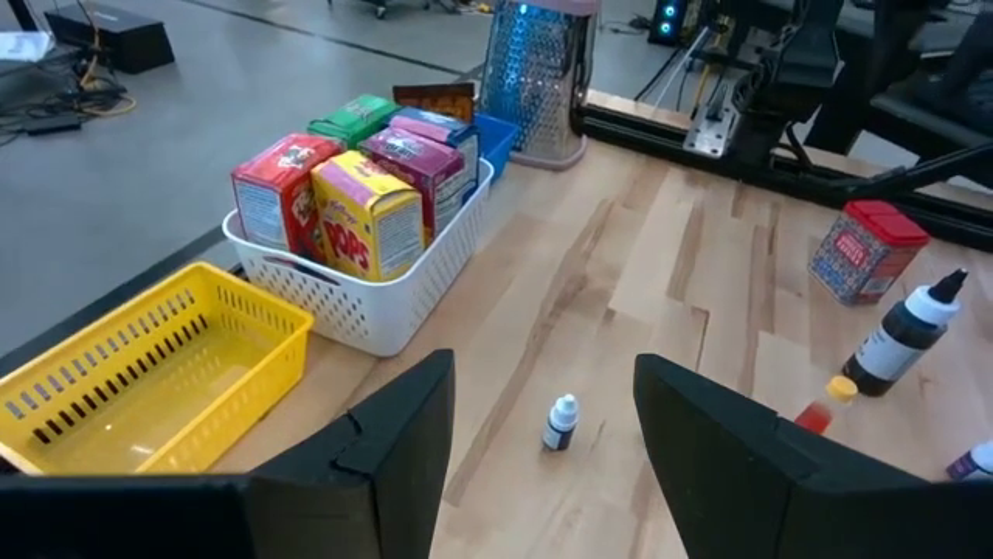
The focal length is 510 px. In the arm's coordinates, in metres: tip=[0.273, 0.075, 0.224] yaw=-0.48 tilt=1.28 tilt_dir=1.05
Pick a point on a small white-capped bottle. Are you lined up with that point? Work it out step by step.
Small white-capped bottle: at (562, 420)
Where the gripper would land if lowered vertically: below the picture
Error right in the picture ≈ 0.050 m
Error up in the picture ≈ 0.130 m
Picture right, in the arm's axes = (cos(yaw), sin(yaw)) = (cos(-0.48), sin(-0.48)) = (0.887, -0.462)
Picture up, in the arm's axes = (-sin(yaw), cos(yaw)) = (0.462, 0.887)
Move = error right × picture right + error up × picture up = 0.050 × (0.887, -0.462) + 0.130 × (0.462, 0.887) = (0.104, 0.092) m
Goal = tip + move = (0.273, 0.075) + (0.104, 0.092) = (0.377, 0.167) m
Length of the move = √(0.104² + 0.092²) = 0.139 m
Lined up (within 0.02 m)? 0.139 ≥ 0.02, so no
